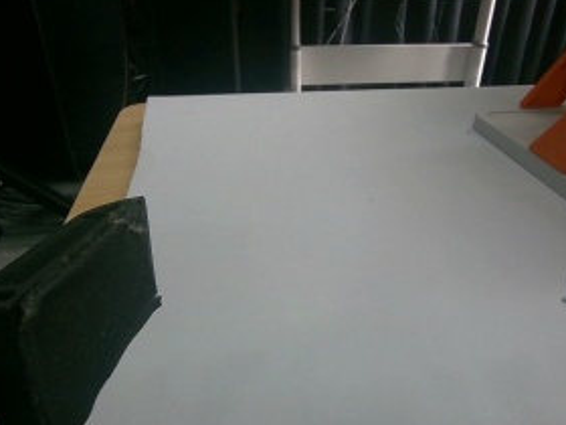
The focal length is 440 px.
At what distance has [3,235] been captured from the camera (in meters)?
1.094

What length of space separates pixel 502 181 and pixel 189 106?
0.865ft

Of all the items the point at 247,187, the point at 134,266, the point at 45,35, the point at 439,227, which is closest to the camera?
the point at 134,266

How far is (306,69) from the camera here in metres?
1.179

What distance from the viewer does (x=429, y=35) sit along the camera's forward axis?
1.314m

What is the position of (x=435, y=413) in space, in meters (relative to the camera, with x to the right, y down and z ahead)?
(0.050, 0.066, 0.141)

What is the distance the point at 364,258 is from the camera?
209 mm

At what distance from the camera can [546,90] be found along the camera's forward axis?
1.122 ft

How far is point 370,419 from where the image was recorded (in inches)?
5.53

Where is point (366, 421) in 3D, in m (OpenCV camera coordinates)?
(0.027, 0.067, 0.140)

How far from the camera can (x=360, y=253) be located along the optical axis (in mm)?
211

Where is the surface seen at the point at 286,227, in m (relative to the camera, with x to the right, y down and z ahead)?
(0.002, 0.008, 0.232)

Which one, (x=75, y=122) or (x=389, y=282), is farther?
(x=75, y=122)

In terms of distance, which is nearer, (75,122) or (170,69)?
(75,122)

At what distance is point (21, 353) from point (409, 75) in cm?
122.2

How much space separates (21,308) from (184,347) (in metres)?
0.116

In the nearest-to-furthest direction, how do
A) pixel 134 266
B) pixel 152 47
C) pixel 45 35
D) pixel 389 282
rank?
pixel 134 266 < pixel 389 282 < pixel 45 35 < pixel 152 47

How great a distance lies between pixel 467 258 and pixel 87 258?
18.0 centimetres

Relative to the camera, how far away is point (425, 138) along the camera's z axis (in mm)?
324

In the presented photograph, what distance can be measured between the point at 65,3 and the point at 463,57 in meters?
0.951

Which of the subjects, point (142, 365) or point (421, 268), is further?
point (421, 268)

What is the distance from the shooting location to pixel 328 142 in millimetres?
320
